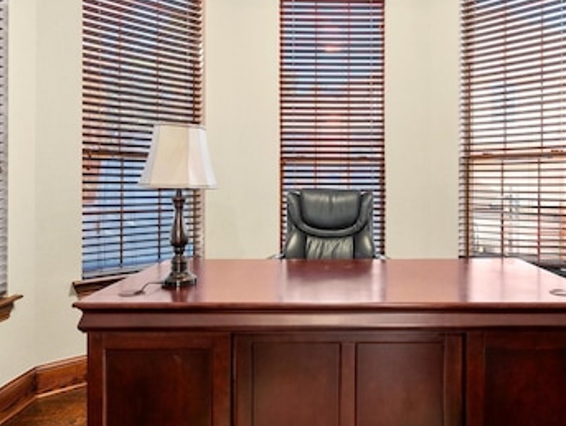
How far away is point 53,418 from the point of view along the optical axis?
293 cm

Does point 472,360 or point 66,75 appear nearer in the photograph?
point 472,360

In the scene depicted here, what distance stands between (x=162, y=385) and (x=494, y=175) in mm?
2513

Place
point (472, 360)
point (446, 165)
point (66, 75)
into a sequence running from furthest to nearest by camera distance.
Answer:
point (446, 165) → point (66, 75) → point (472, 360)

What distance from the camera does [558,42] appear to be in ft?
10.1

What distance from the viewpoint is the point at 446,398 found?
1.97 m

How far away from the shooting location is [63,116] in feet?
10.4

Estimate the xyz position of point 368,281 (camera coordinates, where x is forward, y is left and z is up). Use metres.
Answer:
(2.24, -0.36, -0.28)

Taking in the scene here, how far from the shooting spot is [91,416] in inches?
81.2

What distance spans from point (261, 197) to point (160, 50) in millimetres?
1226

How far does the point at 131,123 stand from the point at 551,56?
105 inches

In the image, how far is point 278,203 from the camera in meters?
3.97

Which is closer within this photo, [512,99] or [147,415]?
[147,415]

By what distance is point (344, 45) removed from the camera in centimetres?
385

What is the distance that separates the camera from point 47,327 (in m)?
3.20

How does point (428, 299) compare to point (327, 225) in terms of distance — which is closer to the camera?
point (428, 299)

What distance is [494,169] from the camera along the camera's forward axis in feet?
11.5

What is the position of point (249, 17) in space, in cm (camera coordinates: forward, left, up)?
(388, 24, 144)

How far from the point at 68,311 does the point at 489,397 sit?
93.5 inches

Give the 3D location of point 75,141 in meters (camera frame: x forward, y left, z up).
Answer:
(3.22, 1.18, 0.43)

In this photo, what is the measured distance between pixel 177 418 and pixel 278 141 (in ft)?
7.57

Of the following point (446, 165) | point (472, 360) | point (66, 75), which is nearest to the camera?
point (472, 360)

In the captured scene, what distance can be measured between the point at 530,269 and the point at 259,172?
83.4 inches
